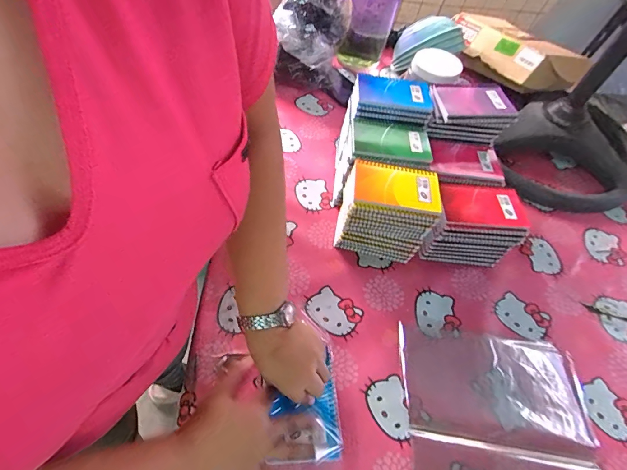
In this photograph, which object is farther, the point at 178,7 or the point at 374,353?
the point at 374,353

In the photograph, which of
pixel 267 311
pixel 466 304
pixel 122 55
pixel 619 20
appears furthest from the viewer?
pixel 619 20

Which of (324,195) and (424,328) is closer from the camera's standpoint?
(424,328)

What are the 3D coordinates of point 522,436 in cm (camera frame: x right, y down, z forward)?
(28.2, 27.6, 52.8)

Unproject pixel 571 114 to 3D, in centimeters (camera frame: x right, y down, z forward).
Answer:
(52.6, -24.9, 80.9)

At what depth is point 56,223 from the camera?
6.16 inches

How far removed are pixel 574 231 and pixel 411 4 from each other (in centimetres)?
70.2

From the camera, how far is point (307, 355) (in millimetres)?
391

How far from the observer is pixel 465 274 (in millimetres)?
659

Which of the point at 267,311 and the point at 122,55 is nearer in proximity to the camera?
the point at 122,55

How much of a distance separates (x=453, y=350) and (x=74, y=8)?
60.4cm

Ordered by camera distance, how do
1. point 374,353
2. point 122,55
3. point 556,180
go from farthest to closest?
point 556,180, point 374,353, point 122,55

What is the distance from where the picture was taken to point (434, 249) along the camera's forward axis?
0.65 meters

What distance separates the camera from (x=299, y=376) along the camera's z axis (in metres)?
0.39

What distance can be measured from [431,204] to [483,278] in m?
0.20

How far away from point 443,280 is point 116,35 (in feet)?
2.00

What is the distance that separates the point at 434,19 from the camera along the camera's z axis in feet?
2.87

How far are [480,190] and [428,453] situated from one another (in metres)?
0.41

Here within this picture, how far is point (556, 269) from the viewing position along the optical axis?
694 mm

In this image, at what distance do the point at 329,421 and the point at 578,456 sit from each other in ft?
1.14

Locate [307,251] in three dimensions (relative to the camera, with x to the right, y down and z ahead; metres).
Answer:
(-0.013, 0.028, 0.632)

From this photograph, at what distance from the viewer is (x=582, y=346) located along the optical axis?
2.027 feet

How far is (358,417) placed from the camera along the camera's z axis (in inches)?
19.89
